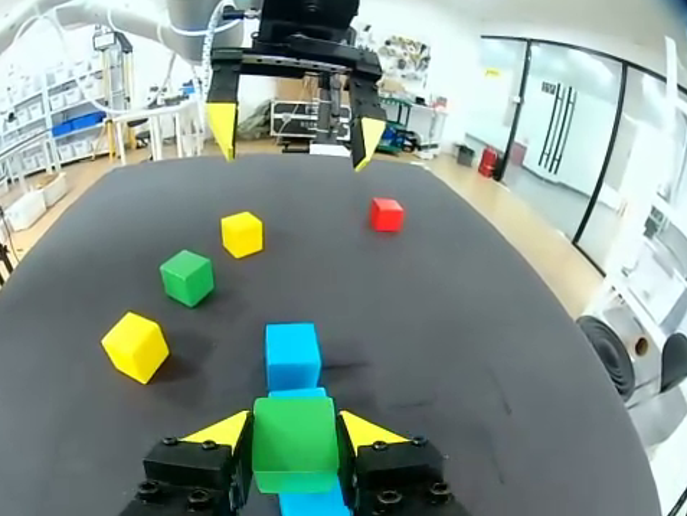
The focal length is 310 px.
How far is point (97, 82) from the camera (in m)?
2.48
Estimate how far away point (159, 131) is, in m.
2.26
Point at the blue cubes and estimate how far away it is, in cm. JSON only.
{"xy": [293, 353], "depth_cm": 17.1}
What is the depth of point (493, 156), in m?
3.30
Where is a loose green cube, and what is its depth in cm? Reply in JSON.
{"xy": [189, 276], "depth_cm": 21.6}
